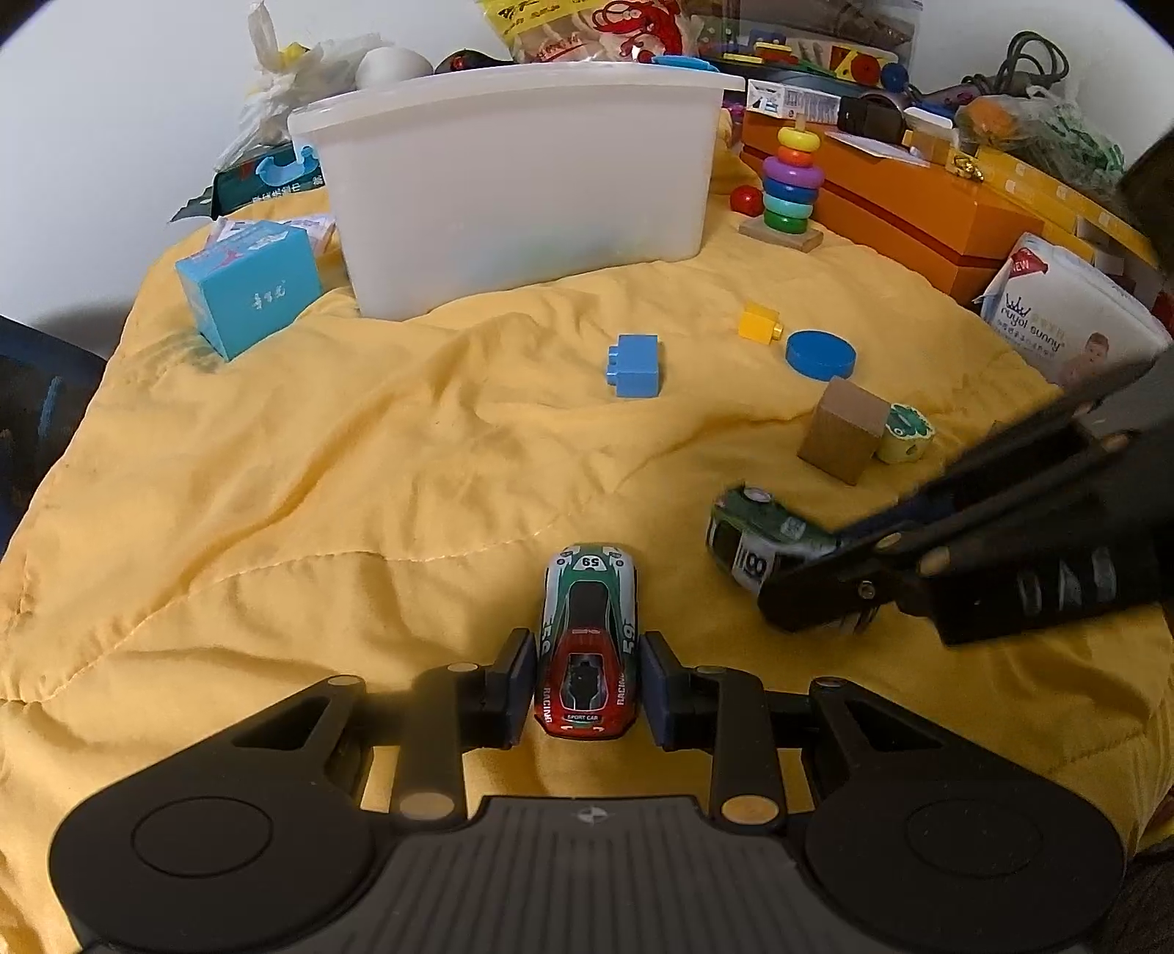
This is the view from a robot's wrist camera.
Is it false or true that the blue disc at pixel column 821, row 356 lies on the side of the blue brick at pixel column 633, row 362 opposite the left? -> true
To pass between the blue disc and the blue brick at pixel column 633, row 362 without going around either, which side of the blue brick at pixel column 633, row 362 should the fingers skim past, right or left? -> right
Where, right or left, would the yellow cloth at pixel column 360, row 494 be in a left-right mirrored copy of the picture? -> right
